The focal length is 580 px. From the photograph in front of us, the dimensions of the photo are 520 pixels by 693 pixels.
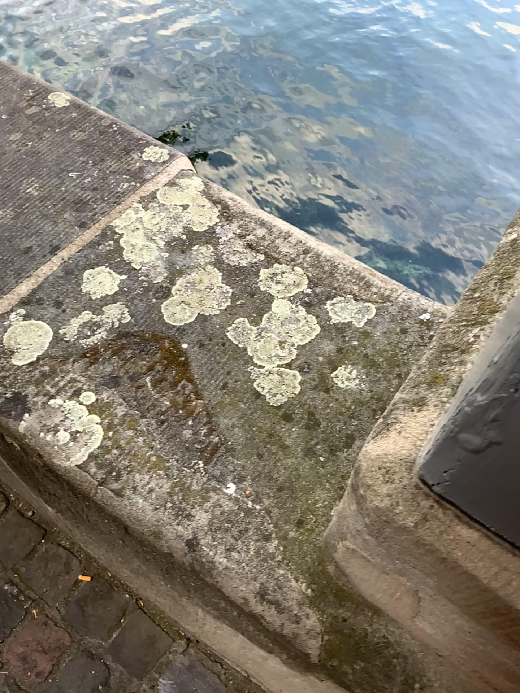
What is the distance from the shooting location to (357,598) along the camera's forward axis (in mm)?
492

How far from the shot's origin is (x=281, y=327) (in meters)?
0.66

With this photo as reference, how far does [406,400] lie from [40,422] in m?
0.39

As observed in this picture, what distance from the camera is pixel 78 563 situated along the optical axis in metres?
1.16

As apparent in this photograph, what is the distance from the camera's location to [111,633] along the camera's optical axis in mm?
1090

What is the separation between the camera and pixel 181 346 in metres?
0.64

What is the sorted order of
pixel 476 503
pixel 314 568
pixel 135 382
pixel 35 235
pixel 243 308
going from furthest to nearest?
pixel 35 235 > pixel 243 308 > pixel 135 382 > pixel 314 568 > pixel 476 503

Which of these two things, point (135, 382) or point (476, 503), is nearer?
point (476, 503)

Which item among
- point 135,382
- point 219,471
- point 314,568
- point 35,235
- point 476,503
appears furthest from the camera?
point 35,235

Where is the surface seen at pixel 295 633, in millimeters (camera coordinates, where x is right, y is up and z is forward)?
(30, -253, 507)

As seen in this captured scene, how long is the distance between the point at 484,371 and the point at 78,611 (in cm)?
108

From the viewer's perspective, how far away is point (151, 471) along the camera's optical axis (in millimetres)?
562

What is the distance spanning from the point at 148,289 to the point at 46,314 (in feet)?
0.39

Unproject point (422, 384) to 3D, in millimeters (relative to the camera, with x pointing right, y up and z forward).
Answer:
(106, -26, 380)

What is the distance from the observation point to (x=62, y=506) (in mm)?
856

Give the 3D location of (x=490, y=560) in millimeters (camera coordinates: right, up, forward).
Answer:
(125, -118, 316)

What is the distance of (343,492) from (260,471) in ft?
0.60

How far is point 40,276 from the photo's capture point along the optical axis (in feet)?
2.26

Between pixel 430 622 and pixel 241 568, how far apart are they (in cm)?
17

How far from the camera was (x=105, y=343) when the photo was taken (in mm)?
644

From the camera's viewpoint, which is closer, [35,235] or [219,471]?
[219,471]

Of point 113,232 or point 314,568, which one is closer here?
point 314,568

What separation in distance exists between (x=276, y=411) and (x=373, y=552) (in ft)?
0.74
